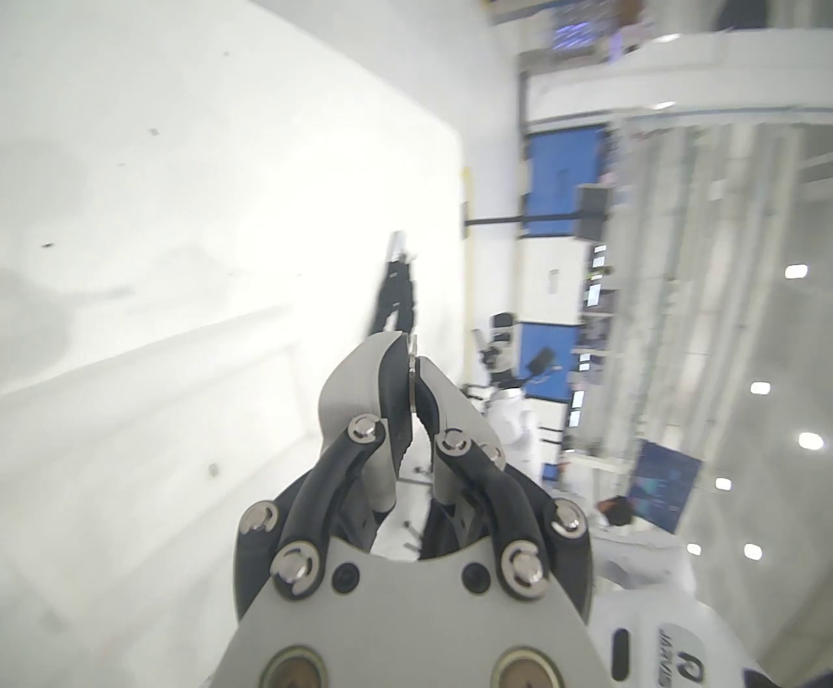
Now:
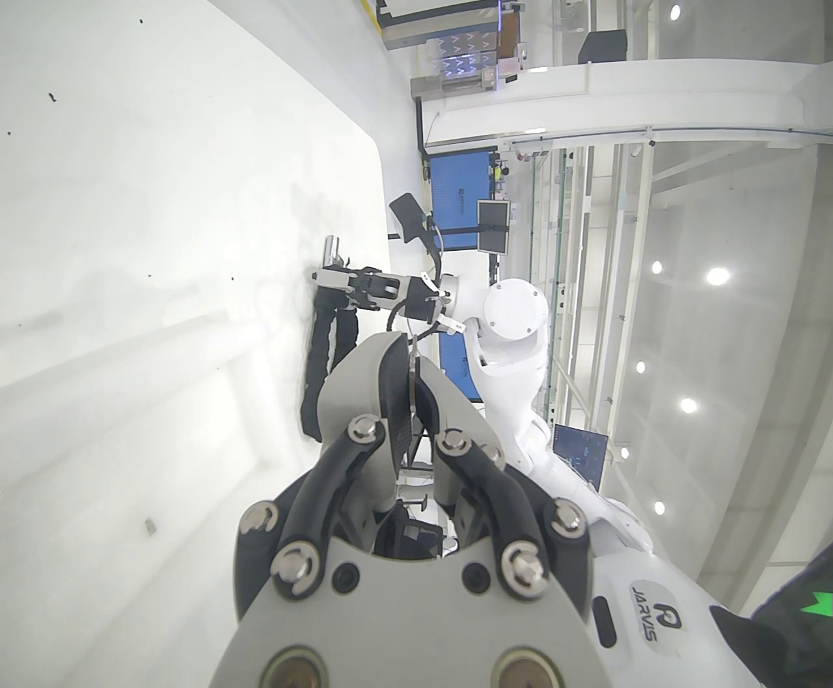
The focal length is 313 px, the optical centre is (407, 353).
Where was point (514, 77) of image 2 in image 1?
[635, 46]
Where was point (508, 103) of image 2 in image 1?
[626, 76]
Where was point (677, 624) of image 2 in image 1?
[698, 678]
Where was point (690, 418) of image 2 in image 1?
[811, 455]
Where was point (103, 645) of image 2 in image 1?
[165, 553]
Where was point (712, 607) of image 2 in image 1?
[747, 670]
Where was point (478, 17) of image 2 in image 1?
out of view
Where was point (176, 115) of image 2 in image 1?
[256, 137]
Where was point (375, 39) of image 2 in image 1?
[480, 15]
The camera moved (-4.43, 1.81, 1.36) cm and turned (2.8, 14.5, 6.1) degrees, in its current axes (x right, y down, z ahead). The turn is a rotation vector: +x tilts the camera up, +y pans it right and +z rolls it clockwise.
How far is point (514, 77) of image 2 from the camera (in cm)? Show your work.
Same point in image 1: (635, 46)
Lens distortion: too large to triangulate
Depth ≈ 300.7 cm
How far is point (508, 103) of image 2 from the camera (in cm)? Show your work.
Same point in image 1: (626, 76)
Lens distortion: too large to triangulate
Depth ≈ 307.4 cm
